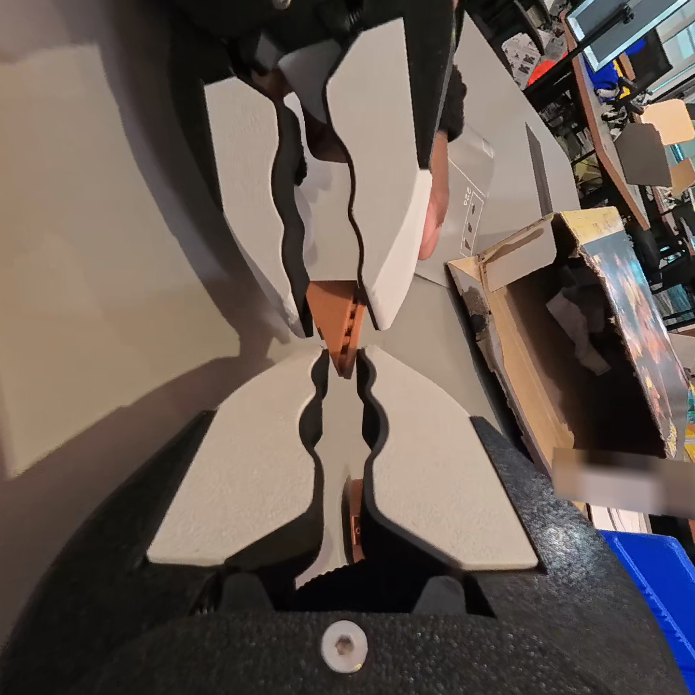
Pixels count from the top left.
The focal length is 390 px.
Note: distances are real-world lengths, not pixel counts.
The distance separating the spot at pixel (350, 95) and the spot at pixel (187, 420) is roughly 12.9 centimeters.
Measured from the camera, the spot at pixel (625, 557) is 20.9 centimeters away.
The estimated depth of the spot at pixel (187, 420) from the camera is 15.5 centimeters.
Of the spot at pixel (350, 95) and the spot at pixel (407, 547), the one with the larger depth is the spot at pixel (350, 95).
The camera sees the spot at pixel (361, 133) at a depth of 12.9 centimeters.
